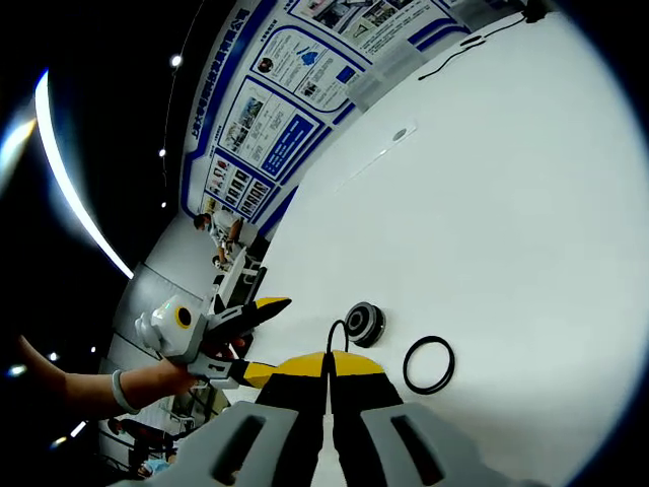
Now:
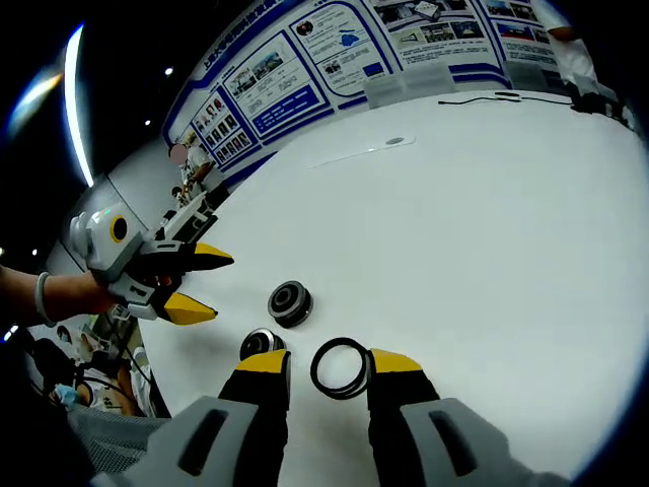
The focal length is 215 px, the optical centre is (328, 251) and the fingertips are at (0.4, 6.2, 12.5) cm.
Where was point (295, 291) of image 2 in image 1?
[366, 311]
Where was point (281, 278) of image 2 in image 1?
[347, 304]
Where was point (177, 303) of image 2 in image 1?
[256, 372]
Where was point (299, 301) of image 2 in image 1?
[372, 320]
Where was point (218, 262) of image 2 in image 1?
[278, 307]
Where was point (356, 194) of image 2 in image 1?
[388, 199]
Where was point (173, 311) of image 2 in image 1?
[254, 379]
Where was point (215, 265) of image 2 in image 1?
[277, 310]
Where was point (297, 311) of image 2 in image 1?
[373, 329]
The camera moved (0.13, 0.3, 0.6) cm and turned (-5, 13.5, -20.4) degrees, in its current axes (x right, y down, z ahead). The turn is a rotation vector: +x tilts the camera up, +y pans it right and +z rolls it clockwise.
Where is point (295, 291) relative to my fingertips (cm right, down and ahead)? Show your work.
Same point in image 1: (366, 311)
Lens distortion: small
With the camera's turn undone = (366, 311) rotated by (5, -13.5, 20.4) degrees = (296, 292)
Parallax in x = 296 - 295 = 1 px, too small to triangulate
Estimated depth ≈ 19.4 cm
Right of the camera = (x - centre x) * depth / focal length = (295 - 328) * 19.4 / 215 = -3.0 cm
Down from the camera = (y - centre y) * depth / focal length = (291 - 251) * 19.4 / 215 = 3.6 cm
Offset = (right, down, depth) - fingertips = (-3.0, 3.6, 19.4) - (0.4, 6.2, 12.5) = (-3.4, -2.6, 6.9) cm
If I closed now, would that point be between the fingertips? no
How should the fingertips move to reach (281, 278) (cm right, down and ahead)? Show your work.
Same point in image 1: (347, 304)
Lens distortion: small
With the camera's turn undone = (347, 304) rotated by (5, -13.5, 20.4) degrees = (281, 280)
Parallax in y = 280 - 278 = 2 px, too small to triangulate
Estimated depth ≈ 25.2 cm
Right of the camera ≈ -5.6 cm
Down from the camera ≈ 3.3 cm
Offset = (right, down, depth) - fingertips = (-5.6, 3.3, 25.2) - (0.4, 6.2, 12.5) = (-6.0, -2.9, 12.7) cm
If I closed now, would that point be between the fingertips? no
